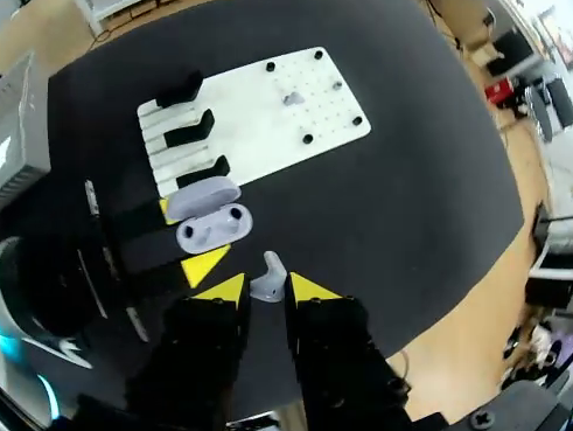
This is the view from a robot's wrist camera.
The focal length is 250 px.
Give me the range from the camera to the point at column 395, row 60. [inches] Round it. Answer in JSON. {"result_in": 13}
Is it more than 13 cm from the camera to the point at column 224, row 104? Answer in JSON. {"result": true}
